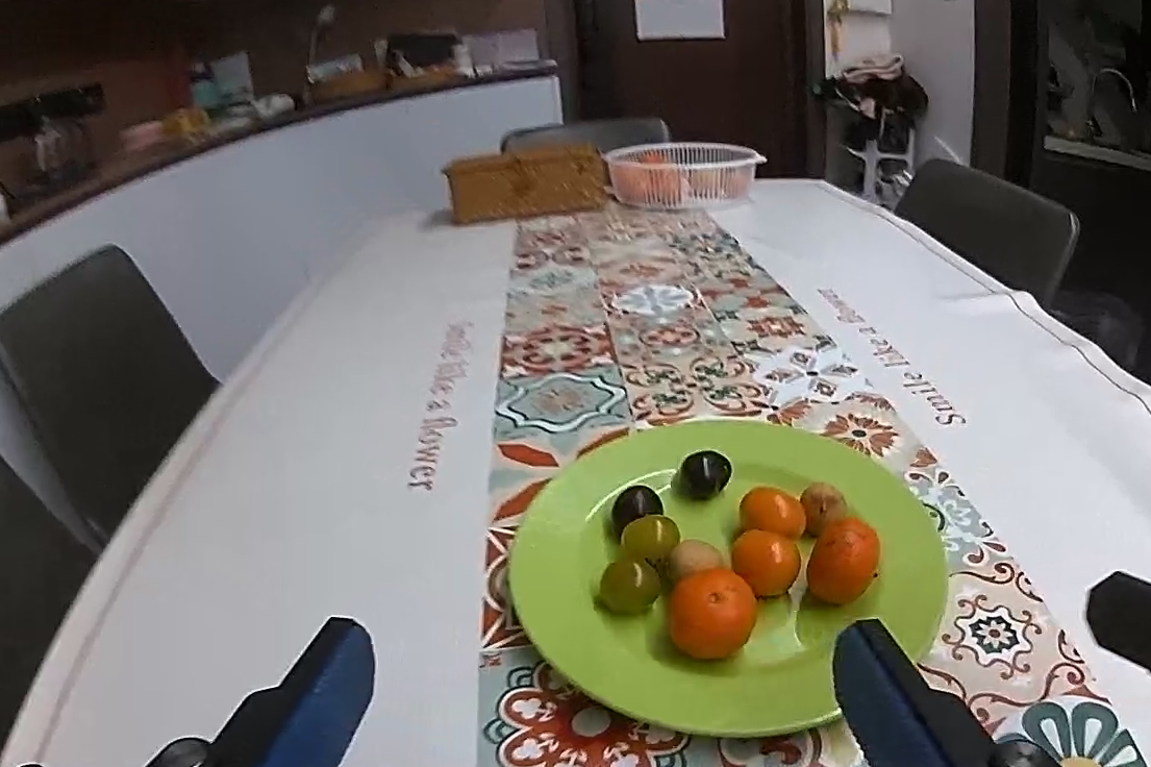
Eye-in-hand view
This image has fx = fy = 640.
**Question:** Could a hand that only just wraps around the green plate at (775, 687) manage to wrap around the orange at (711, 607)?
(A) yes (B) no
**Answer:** (A)

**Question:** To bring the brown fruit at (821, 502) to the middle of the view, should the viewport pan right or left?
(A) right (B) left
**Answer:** (A)

